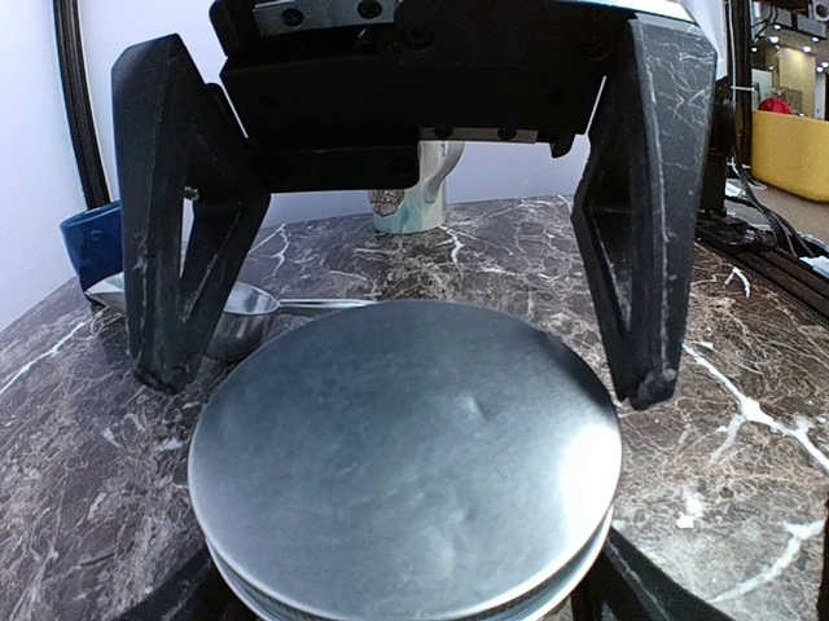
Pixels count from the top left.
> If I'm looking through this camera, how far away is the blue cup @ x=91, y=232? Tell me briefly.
Somewhere near 0.335 metres.
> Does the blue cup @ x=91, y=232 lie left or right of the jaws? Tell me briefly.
Left!
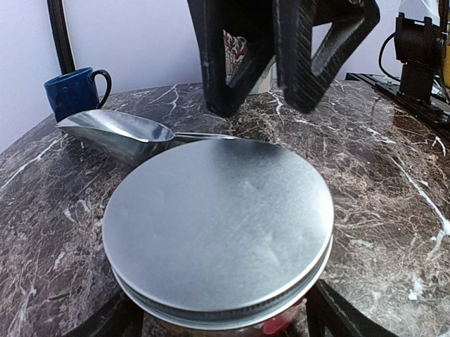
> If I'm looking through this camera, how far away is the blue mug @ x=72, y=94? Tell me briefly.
Somewhere near 0.318 metres.
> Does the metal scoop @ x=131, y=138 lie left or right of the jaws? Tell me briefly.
Left!
